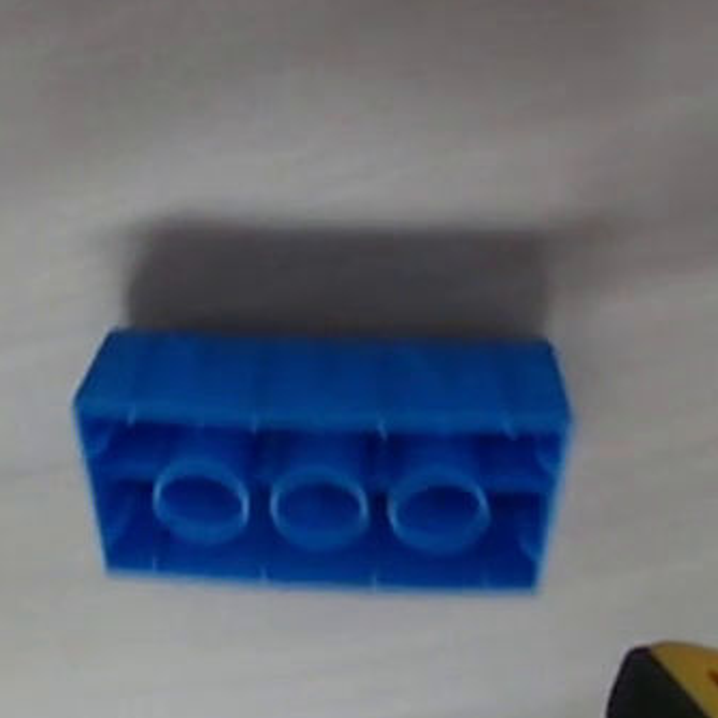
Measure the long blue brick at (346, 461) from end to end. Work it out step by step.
Actual size ≈ 6.2 cm
Edges: (85, 454), (562, 467)
Apparent size = sqrt((562 - 85)^2 + (467 - 454)^2) = 477 px
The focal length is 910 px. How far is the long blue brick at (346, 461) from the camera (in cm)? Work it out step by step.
Distance from the camera = focal length * actual size / apparent size = 910 * 6.2 / 477 = 11.8 cm
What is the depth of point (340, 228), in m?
0.12
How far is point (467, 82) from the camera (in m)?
0.11
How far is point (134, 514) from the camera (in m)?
0.12
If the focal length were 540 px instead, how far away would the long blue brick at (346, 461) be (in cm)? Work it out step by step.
Distance from the camera = focal length * actual size / apparent size = 540 * 6.2 / 477 = 7.0 cm
